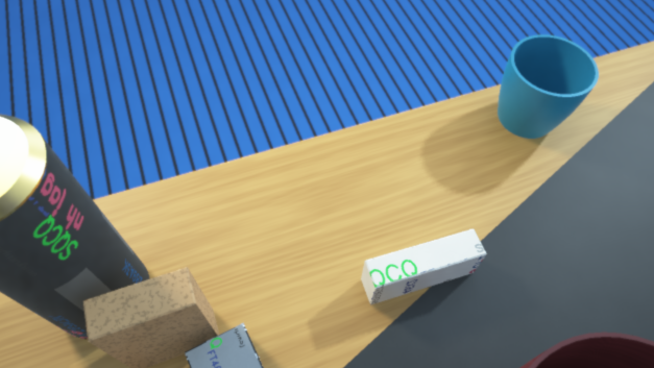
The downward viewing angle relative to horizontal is 57 deg.
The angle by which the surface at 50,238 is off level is 90 deg.
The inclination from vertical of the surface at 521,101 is 5 deg.
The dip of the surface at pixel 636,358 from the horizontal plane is 89 deg.
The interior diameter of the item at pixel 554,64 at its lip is 5.4 centimeters.
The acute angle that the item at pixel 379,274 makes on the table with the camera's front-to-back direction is 71 deg.
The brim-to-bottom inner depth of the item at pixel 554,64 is 4.9 centimeters.
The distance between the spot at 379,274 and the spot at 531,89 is 15.9 centimeters.
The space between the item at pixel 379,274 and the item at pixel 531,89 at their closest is 10.1 centimeters.
